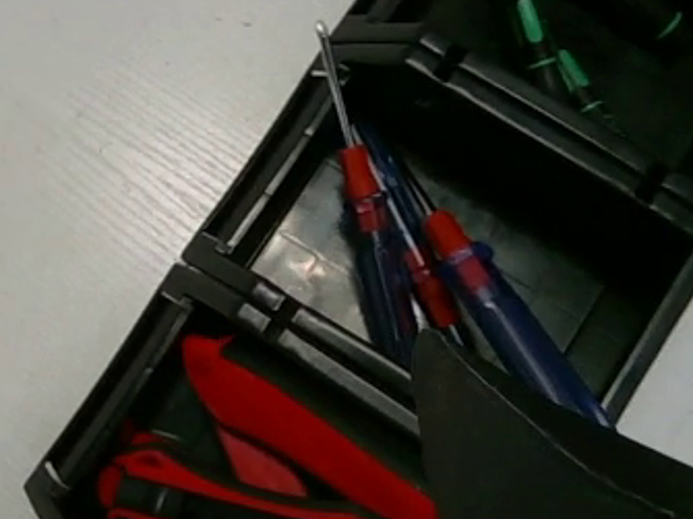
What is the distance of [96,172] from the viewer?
38.9 cm

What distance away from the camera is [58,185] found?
38.6 cm

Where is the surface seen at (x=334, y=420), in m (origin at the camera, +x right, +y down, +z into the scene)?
(-0.005, 0.061, 0.307)

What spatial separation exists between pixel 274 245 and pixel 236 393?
0.09 m

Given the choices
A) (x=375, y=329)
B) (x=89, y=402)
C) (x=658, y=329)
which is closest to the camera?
(x=658, y=329)

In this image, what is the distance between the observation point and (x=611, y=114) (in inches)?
16.06

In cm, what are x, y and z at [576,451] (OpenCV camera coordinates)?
(2.5, 2.2, 9.5)

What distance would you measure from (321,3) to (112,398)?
0.724ft

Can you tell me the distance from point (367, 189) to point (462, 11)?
0.391 ft

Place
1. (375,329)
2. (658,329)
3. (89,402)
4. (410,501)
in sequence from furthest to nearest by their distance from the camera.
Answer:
(375,329), (89,402), (658,329), (410,501)

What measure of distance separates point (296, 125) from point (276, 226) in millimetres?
53

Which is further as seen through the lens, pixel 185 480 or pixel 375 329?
pixel 375 329

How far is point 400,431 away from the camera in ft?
0.98

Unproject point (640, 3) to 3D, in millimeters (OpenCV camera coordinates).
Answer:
(134, -118, 394)

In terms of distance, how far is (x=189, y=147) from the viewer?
0.39m

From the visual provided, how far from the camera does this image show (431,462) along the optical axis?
142 mm

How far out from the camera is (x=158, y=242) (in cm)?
38.5

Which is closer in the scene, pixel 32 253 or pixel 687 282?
pixel 687 282

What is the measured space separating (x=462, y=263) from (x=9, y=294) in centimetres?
21.3

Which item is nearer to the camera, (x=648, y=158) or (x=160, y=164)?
(x=648, y=158)

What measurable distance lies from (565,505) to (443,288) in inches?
11.13

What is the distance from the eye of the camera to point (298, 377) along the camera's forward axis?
1.040 feet

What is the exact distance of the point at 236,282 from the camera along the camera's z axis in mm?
315
